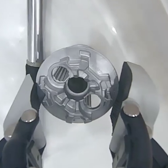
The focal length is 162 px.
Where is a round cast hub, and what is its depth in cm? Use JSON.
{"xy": [75, 92], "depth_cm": 11.0}
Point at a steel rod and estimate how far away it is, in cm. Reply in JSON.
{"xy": [36, 8], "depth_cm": 14.4}
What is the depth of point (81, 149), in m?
0.205
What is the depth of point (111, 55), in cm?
16.5
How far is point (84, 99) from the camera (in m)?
0.111
